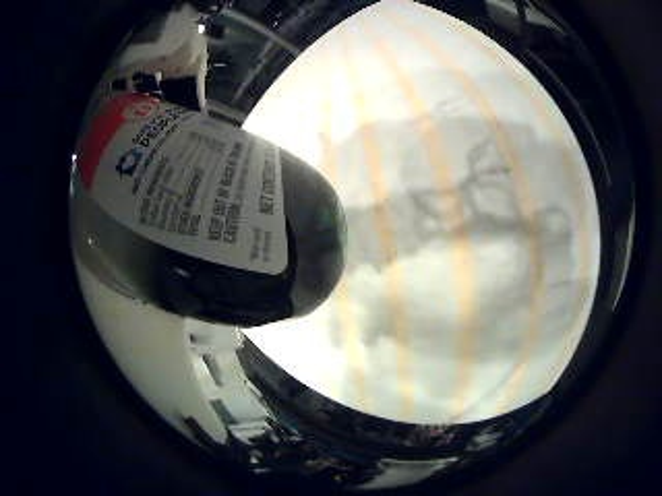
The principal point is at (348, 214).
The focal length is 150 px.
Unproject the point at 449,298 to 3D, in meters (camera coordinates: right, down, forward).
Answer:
(0.083, 0.080, 0.105)

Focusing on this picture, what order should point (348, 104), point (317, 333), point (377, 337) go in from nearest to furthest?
point (377, 337)
point (317, 333)
point (348, 104)

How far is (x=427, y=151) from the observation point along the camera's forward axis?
0.138 metres

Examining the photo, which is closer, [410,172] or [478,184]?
[478,184]

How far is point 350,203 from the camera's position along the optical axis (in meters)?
0.181

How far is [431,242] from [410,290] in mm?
48

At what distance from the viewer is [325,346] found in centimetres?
16.7

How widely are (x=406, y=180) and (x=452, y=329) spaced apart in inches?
5.75

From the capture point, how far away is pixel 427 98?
144 millimetres

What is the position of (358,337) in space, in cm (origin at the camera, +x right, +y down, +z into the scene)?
(0.8, 15.4, 14.4)

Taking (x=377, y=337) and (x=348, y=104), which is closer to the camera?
(x=377, y=337)

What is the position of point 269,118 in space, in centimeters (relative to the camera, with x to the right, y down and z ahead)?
(-26.0, -27.1, 42.2)

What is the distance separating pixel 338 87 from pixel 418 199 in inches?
9.68

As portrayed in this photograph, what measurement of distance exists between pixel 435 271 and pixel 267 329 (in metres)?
0.367

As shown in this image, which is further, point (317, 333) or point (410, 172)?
point (317, 333)

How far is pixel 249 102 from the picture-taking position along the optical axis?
8.702 ft

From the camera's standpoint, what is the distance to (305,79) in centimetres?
34.0

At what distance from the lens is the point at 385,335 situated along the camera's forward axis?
0.128 metres

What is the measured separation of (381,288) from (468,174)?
0.134m

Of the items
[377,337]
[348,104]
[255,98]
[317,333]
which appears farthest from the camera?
[255,98]

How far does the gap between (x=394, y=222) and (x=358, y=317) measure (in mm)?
114

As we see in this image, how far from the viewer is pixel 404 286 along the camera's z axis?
0.130m

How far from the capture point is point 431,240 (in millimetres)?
125
